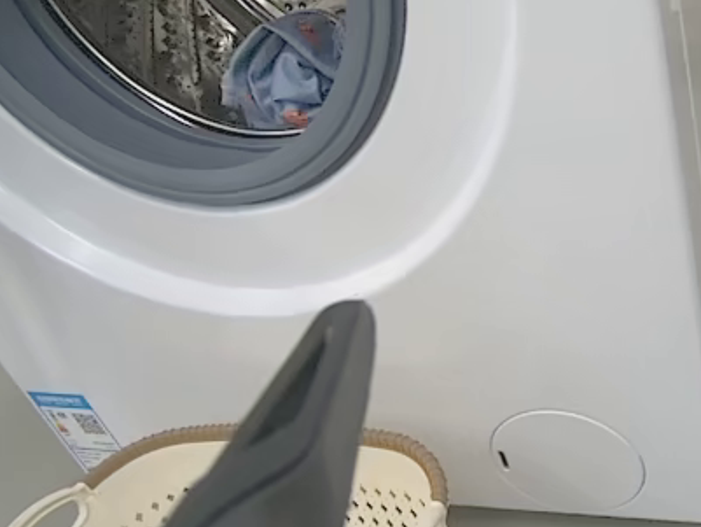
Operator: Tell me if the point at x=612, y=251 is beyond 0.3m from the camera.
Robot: Yes
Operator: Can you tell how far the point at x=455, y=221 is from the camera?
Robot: Approx. 0.472m
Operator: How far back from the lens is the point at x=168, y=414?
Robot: Approx. 0.697m
